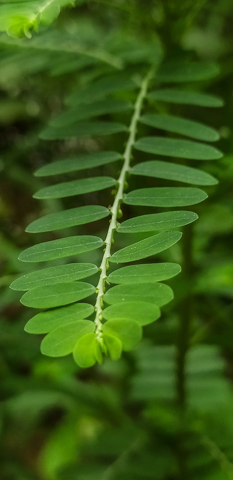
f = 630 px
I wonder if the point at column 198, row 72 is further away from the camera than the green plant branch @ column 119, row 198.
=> yes
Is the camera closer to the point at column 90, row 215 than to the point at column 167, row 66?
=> yes
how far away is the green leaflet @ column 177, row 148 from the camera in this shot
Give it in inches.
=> 4.9 inches from the camera.
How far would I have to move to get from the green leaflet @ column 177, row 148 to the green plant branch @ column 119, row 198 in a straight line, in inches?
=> 0.7 inches
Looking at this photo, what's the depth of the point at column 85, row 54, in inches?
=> Its depth is about 6.4 inches.
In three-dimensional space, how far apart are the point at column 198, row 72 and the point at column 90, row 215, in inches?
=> Somewhere around 2.0 inches.
